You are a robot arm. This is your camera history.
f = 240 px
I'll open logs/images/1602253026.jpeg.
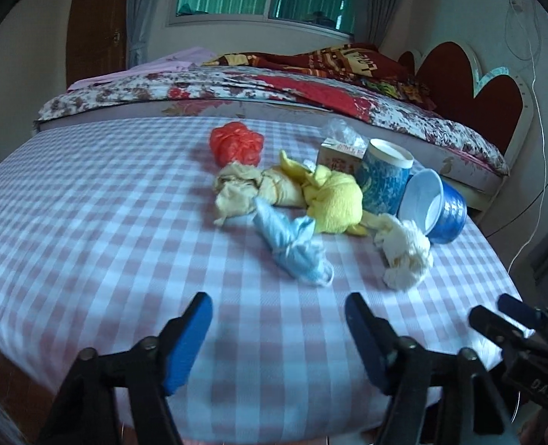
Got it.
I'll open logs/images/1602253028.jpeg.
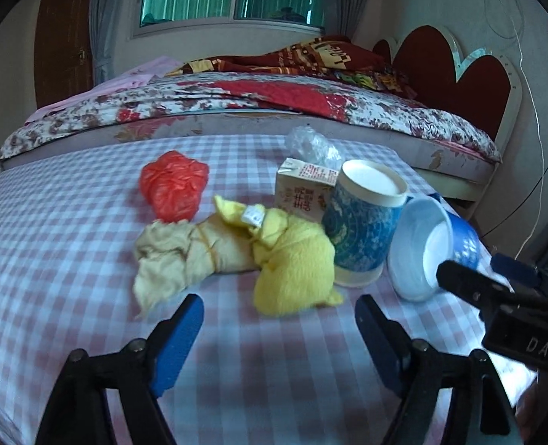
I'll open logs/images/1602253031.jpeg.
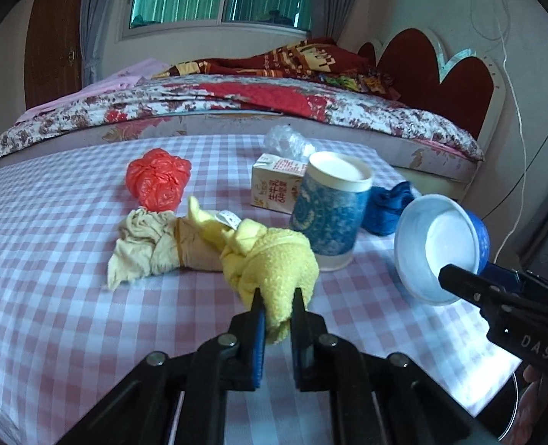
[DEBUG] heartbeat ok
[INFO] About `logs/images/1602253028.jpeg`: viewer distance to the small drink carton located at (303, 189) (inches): 8.6
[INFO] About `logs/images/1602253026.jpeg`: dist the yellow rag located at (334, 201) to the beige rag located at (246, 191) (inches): 3.2
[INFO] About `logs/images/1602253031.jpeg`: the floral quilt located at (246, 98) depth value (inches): 18.8
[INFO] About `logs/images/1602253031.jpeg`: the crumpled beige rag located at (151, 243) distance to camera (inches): 6.2
